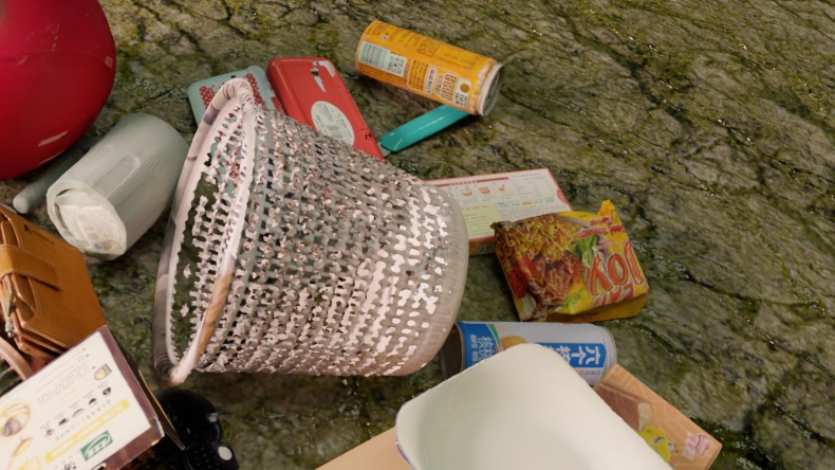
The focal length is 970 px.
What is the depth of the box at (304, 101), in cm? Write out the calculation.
Endpoints: (186, 92), (368, 128)
Actual span ≈ 17.5 cm
Apparent span = sqrt((368 - 186)^2 + (128 - 92)^2) = 186 px
Distance = focal length * actual span / apparent span = 970 * 17.5 / 186 = 91.3 cm
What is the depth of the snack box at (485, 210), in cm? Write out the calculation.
Endpoints: (469, 250), (567, 199)
Actual span ≈ 10.3 cm
Apparent span = sqrt((567 - 469)^2 + (250 - 199)^2) = 110 px
Distance = focal length * actual span / apparent span = 970 * 10.3 / 110 = 90.8 cm
